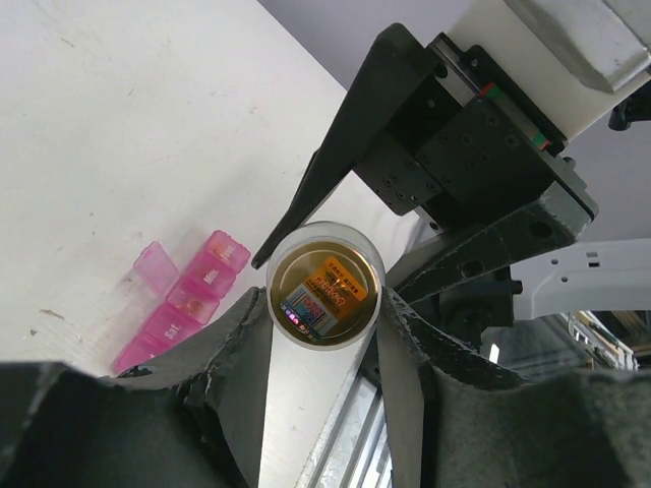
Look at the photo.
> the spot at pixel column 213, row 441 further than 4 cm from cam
yes
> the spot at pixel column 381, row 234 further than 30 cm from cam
yes
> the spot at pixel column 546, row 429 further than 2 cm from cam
yes
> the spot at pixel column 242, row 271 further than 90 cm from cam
no
